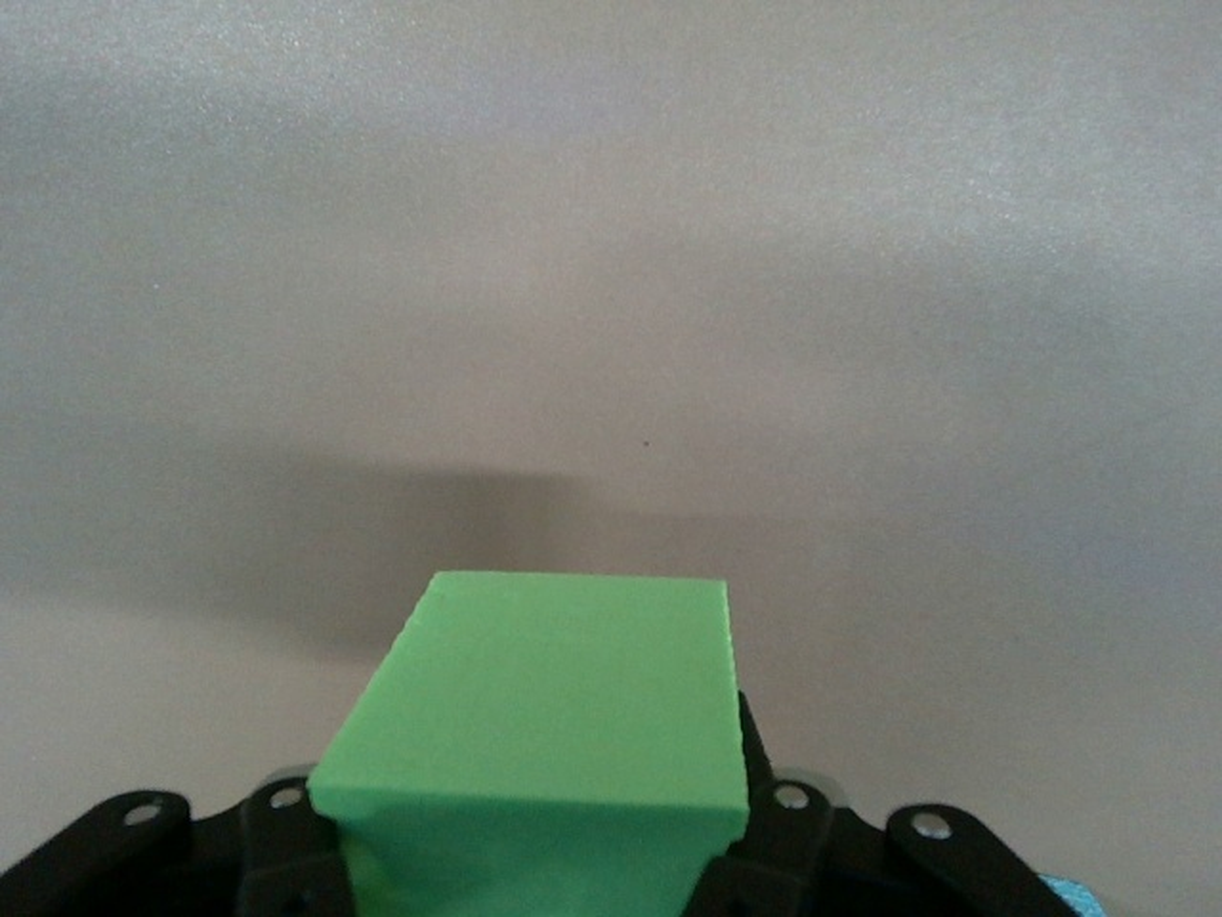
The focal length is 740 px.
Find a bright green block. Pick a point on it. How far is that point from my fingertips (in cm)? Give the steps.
Where the fingertips would meet: pixel (570, 746), depth ≈ 16.4 cm
Bright green block: pixel (537, 759), depth ≈ 10.3 cm
Forward = object depth - fingertip depth = 10.3 - 16.4 = -6.1 cm
Right of the fingertips ≈ -0.1 cm
Down from the fingertips ≈ -2.1 cm
Total distance = √(forward² + right² + down²) = √((-6.1)² + (-0.1)² + (-2.1)²) = 6.5 cm
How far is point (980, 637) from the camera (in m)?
0.234
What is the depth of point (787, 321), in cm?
19.7
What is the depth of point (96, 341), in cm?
19.6
